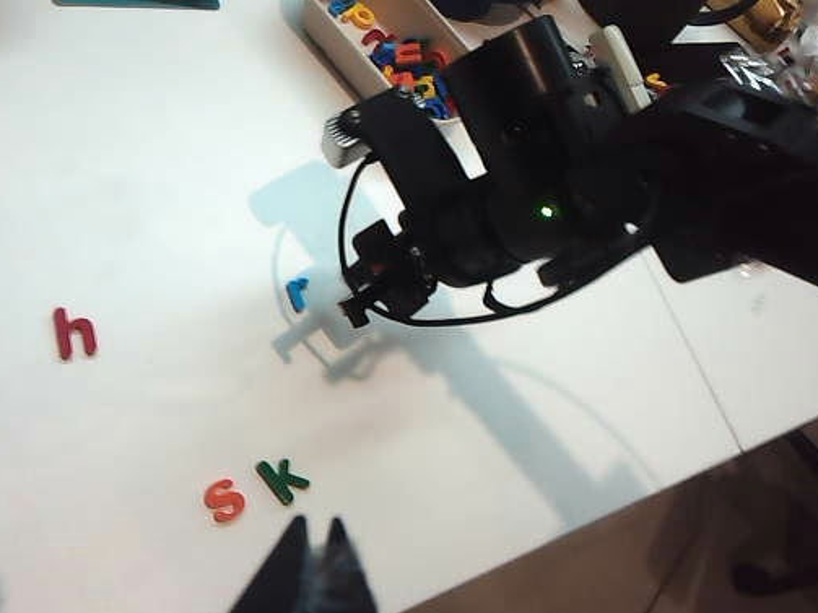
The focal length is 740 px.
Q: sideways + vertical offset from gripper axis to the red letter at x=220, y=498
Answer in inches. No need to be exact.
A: left by 4 in, then down by 10 in
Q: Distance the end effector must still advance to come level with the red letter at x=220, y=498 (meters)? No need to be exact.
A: about 0.25 m
